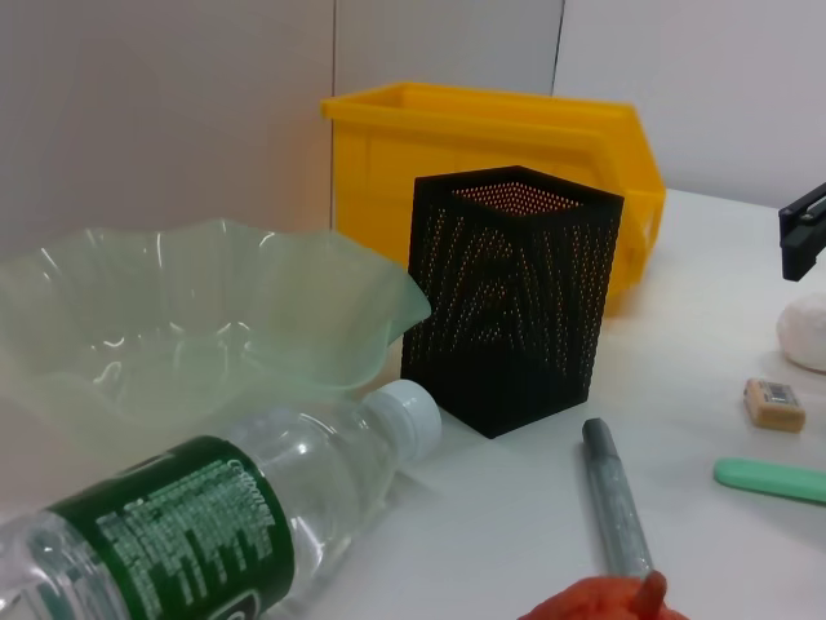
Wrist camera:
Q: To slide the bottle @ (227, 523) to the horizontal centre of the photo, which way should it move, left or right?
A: Right.
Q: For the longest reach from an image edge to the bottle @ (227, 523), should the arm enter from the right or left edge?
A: Right.
